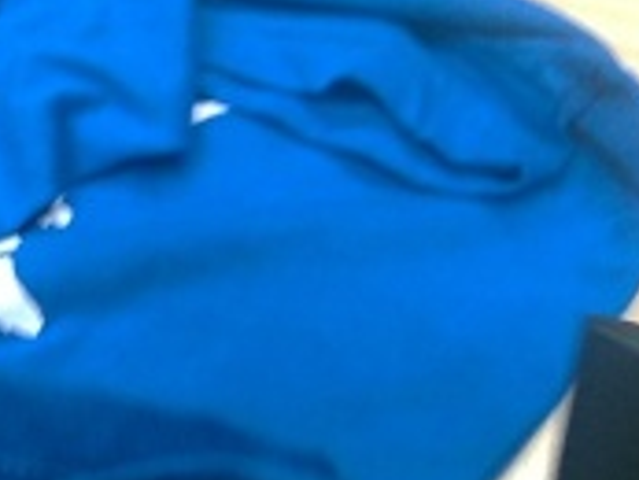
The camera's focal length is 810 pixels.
> How far away does the shirt @ (97, 212) sit from the point where this was shot?
163 millimetres
> distance camera the point at (182, 463)
133 millimetres
> How far into the scene is the point at (507, 86), counting from the camera?
183 millimetres
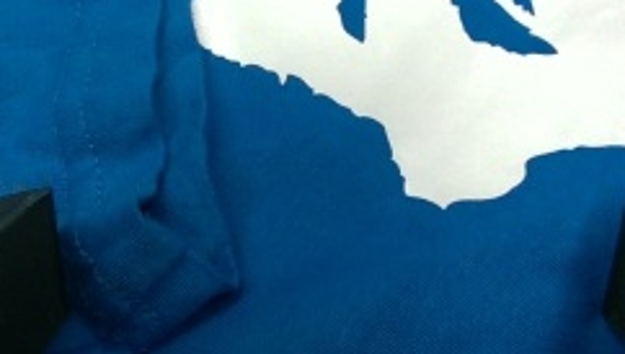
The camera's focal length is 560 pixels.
> How far away does the folded sleeve hem @ (140, 259) sit from the point where this was shot?
85 millimetres
> distance camera the point at (422, 32)
107 millimetres
> How far into the scene is the point at (517, 125), counting from the camera?
103 millimetres
